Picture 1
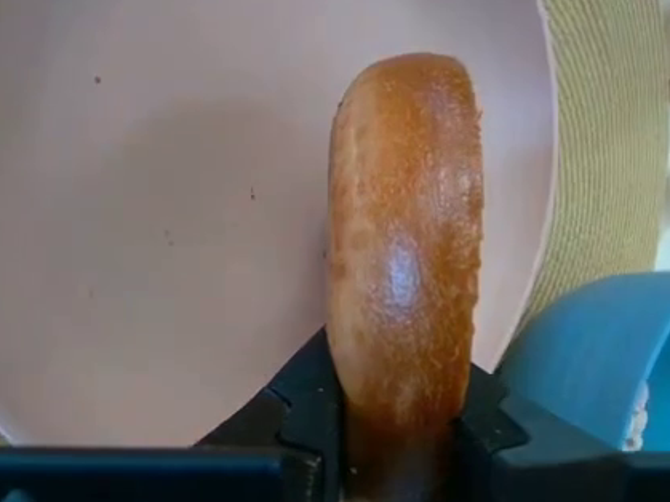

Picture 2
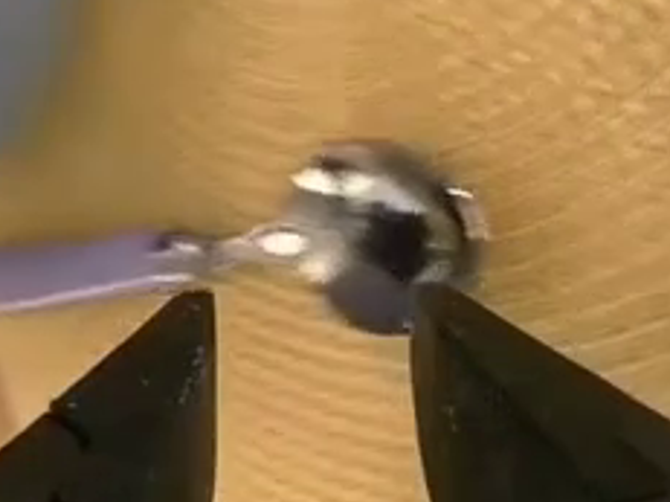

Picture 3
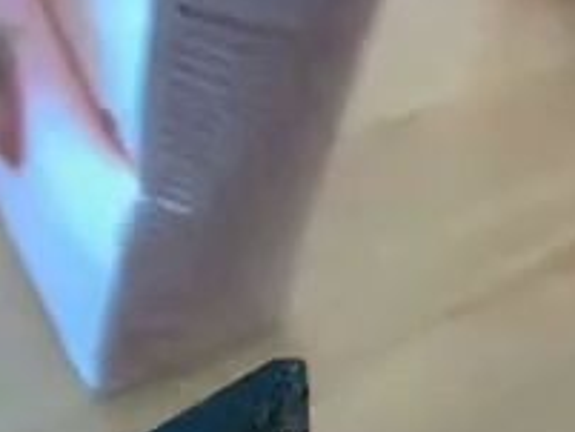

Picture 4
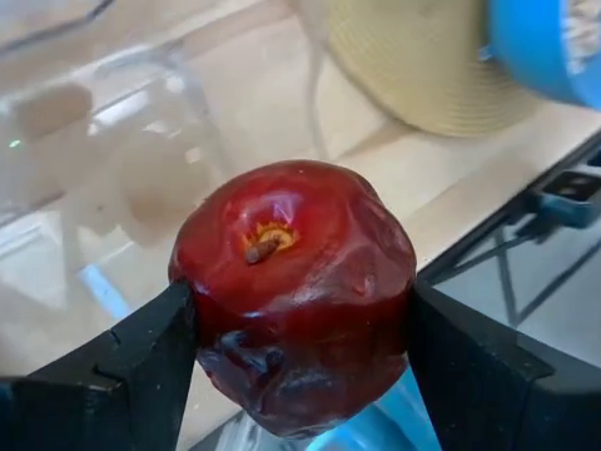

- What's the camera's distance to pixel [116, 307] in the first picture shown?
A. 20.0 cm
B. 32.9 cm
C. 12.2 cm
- C
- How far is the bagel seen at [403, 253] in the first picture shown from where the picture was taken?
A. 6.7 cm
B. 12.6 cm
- A
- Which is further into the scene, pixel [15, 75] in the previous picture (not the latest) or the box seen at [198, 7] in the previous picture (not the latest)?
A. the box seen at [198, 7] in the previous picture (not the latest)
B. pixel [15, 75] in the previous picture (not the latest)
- B
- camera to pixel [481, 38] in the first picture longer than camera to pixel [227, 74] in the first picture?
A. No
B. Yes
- B
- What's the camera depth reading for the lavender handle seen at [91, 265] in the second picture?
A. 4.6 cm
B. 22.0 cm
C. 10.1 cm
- B
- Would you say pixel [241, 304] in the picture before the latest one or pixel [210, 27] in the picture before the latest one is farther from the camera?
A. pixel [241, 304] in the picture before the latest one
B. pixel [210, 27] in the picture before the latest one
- A
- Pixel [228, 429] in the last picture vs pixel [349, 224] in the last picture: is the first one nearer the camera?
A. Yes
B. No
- B
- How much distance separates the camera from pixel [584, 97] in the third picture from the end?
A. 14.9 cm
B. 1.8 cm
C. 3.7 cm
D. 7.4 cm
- A
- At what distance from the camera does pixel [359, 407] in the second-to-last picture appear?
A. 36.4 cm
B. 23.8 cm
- B
